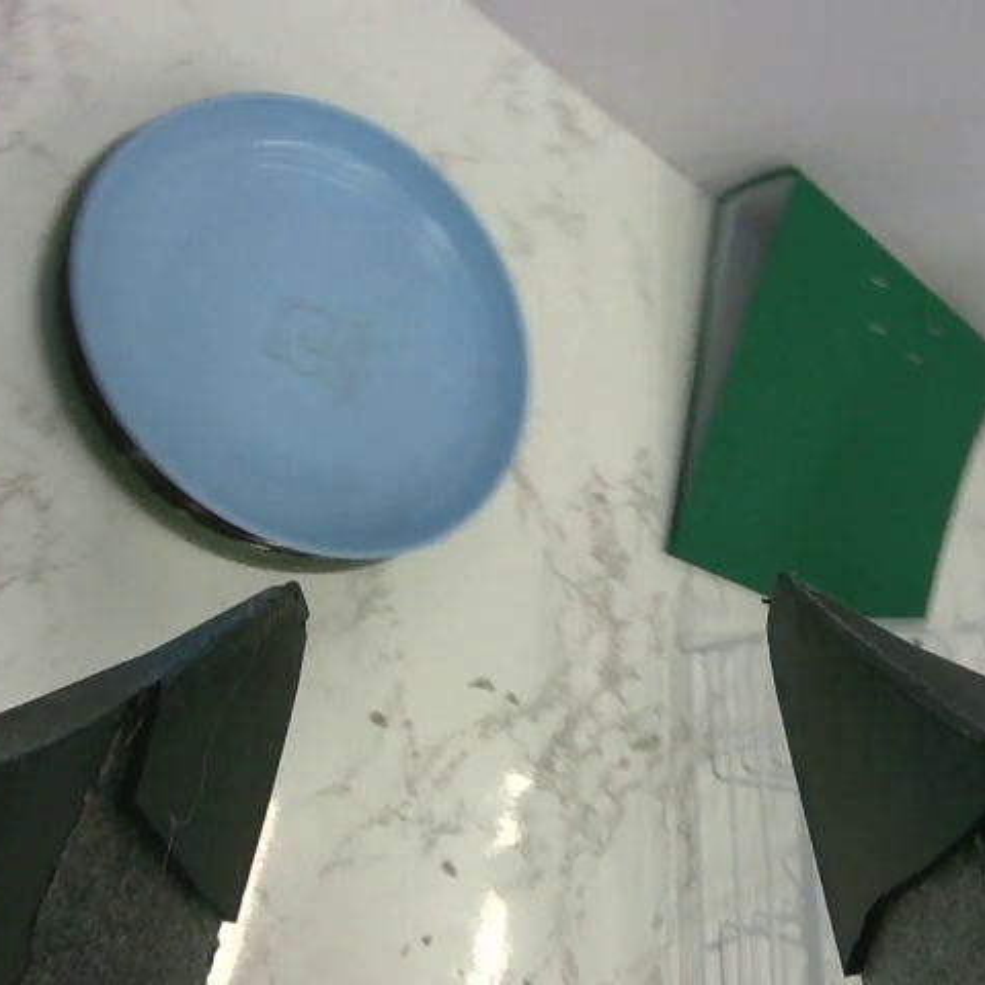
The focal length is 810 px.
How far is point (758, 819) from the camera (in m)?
0.547
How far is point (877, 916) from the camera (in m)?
0.100
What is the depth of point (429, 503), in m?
0.367
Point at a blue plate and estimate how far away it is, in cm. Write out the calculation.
Pixel: (298, 327)
Edge pixels: (121, 145), (479, 503)
Size in the image = √((479 - 121)² + (503 - 145)²) = 506 px
Actual size ≈ 20.0 cm
Depth = focal length · actual size / size in the image = 810 · 20.0 / 506 = 32.0 cm
